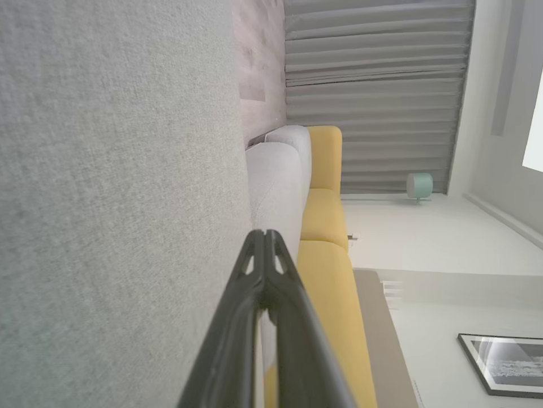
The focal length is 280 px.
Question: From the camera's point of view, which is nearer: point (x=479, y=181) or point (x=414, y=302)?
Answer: point (x=414, y=302)

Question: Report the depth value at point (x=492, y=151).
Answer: 10.4 ft

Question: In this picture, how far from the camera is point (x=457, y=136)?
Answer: 11.1 ft

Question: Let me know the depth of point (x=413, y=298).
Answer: 6.7 ft

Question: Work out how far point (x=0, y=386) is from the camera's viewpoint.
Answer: 0.3 ft

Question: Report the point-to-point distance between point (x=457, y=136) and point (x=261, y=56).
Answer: 8.7 ft

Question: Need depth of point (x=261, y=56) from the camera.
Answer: 6.9 ft

